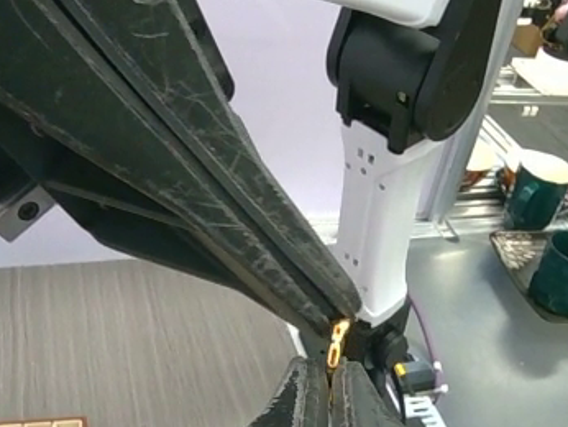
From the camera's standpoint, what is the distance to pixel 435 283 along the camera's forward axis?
0.863 meters

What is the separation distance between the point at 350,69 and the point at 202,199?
1.075 ft

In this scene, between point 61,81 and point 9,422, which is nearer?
point 61,81

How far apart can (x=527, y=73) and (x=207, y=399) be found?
1.119 meters

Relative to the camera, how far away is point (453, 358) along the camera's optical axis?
2.450ft

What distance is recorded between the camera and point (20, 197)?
17.9 cm

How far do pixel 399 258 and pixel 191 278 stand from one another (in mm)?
354

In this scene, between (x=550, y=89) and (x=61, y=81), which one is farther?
(x=550, y=89)

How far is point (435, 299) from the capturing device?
83.3cm

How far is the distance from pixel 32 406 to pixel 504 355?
0.533 metres

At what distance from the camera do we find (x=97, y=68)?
0.129 meters

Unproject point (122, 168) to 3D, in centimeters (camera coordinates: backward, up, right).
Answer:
(-13.1, 0.8, -3.1)

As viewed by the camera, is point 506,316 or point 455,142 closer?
point 506,316

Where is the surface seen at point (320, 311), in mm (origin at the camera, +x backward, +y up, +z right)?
(-140, -22, 8)

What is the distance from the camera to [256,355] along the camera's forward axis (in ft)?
2.364

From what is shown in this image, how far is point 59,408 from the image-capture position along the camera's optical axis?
0.631 metres

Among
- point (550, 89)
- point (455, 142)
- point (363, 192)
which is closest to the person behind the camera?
point (363, 192)

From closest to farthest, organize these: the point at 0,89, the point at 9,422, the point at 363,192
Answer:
the point at 0,89 → the point at 363,192 → the point at 9,422

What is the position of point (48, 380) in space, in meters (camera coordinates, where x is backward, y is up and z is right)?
(-0.657, -0.169, -0.237)

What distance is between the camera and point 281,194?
138 millimetres

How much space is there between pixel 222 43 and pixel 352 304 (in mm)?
674

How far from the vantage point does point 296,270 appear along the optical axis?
0.458 ft

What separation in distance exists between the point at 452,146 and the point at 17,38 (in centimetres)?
87.0
